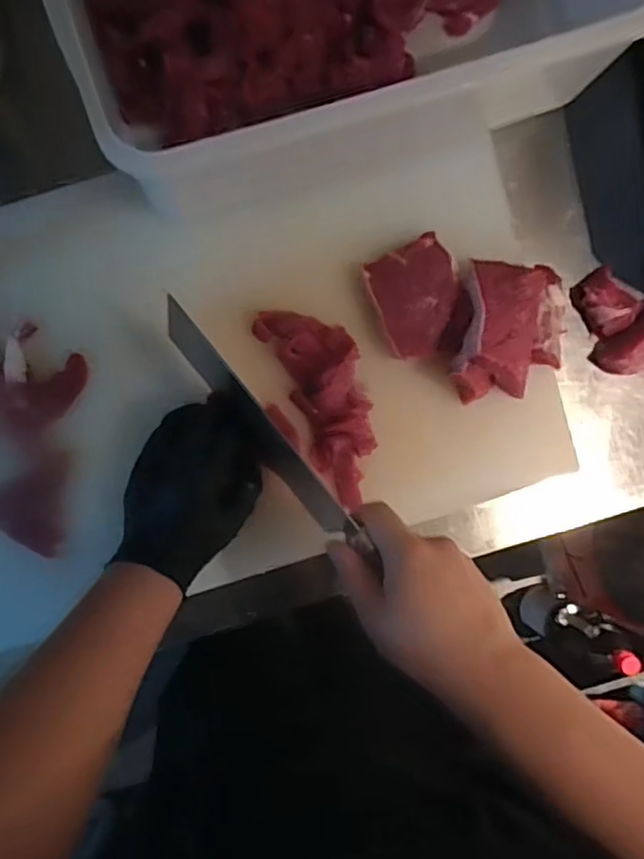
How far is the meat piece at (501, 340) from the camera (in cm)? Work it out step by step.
Edges: (508, 263), (508, 395)
Real size: about 10.3 cm
Apparent size = 395 - 263 = 132 px
Focal length: about 630 px
Distance from the camera = focal length * real size / apparent size = 630 * 10.3 / 132 = 49.2 cm
